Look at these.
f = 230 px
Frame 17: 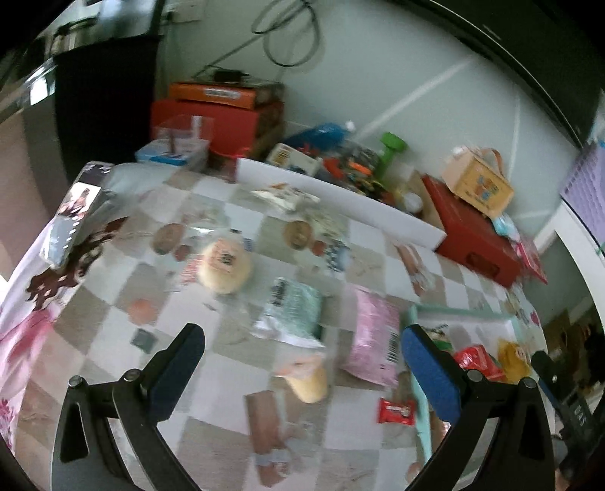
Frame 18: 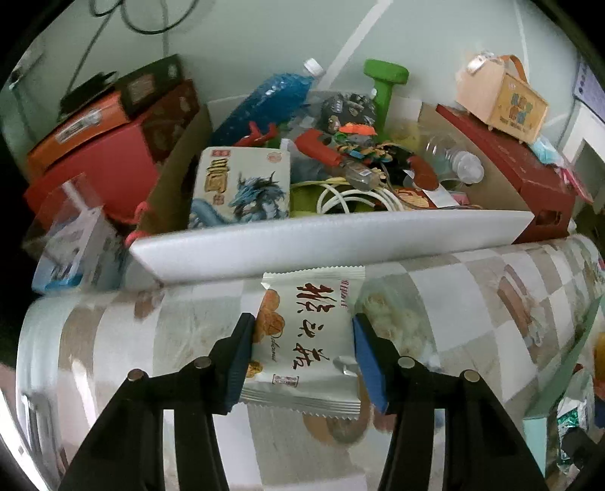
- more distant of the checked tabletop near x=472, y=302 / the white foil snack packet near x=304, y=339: The checked tabletop.
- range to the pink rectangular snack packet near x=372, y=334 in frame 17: 22 cm.
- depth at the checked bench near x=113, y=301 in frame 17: 19 cm.
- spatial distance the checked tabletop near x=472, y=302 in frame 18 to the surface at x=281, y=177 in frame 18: 22 cm.
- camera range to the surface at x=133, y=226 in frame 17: 25 cm.
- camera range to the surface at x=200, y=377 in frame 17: 18 cm.
